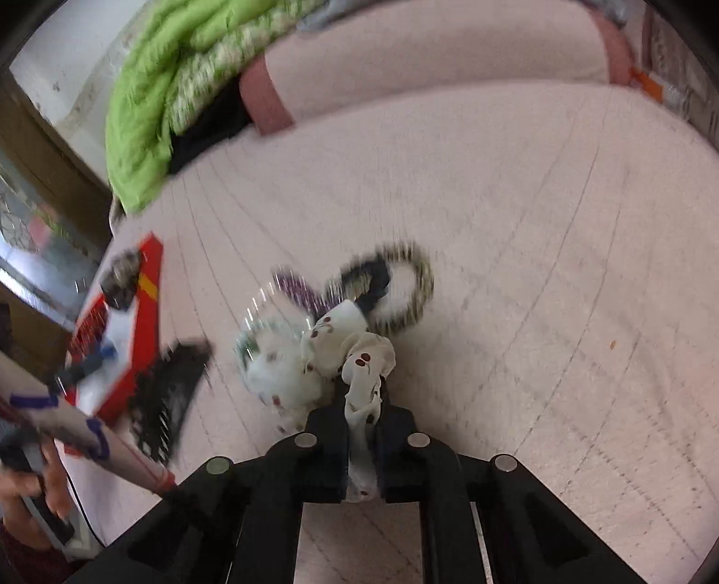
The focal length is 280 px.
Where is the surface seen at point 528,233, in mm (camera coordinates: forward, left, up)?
(162, -111, 41)

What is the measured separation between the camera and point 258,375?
0.13 metres

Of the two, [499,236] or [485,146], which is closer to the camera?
[499,236]

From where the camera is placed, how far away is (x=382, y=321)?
0.549 ft

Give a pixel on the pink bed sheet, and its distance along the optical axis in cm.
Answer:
(544,250), 15.1 cm

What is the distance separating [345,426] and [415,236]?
0.14m

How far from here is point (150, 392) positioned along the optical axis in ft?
0.54

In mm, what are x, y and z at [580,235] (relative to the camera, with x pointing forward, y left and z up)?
(145, -147, 40)

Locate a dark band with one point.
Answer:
(376, 283)

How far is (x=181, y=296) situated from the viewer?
0.27m

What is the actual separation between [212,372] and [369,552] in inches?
6.69

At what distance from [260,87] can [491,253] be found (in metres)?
0.51

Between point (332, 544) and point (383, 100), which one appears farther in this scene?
point (383, 100)

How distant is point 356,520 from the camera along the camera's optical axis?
10.7 centimetres

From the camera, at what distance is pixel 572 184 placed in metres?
0.17

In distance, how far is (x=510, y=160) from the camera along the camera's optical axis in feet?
0.67

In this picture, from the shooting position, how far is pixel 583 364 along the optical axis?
109mm

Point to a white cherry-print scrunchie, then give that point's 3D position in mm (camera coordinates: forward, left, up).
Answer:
(355, 358), at (111, 2, -26)

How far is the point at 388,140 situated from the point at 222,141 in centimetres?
43.9

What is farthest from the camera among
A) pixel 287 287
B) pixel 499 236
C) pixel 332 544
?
pixel 287 287
